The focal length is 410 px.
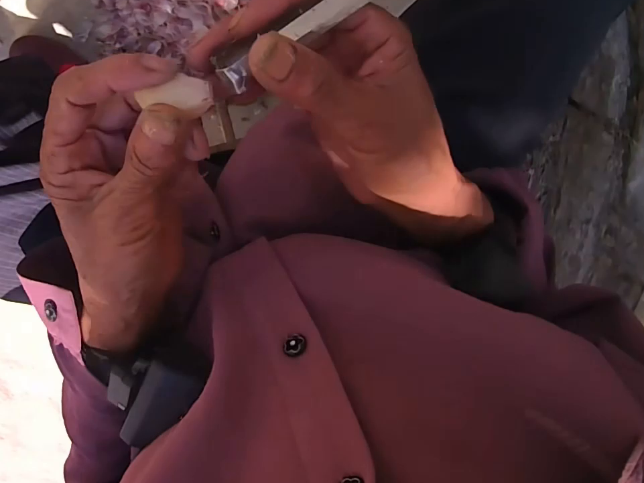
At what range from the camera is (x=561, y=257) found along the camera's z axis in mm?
1396

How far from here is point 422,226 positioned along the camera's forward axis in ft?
0.72

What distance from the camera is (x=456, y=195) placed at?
207mm

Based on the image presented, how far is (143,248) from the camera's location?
168 mm

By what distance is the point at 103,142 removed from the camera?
16.7 cm

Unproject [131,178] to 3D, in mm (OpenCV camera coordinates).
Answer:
(-76, -25, 151)

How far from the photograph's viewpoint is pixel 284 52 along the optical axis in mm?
136

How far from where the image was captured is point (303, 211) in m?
0.27

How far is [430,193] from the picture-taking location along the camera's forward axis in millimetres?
197

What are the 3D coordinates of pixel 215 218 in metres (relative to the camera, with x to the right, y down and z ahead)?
(-0.071, -0.015, 0.270)

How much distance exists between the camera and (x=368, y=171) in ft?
0.59

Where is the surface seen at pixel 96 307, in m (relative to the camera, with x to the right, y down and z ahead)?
(-0.112, 0.036, 0.185)
